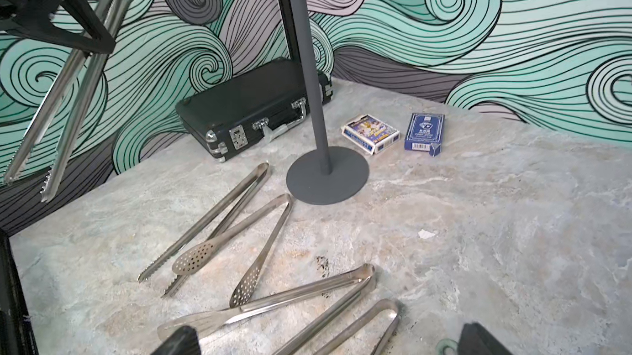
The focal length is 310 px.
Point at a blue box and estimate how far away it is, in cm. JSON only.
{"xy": [425, 124], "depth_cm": 57.1}
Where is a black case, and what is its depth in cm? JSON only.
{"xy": [261, 99], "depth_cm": 64.7}
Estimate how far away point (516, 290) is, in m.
0.343
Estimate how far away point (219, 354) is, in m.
0.334
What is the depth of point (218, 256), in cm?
43.9
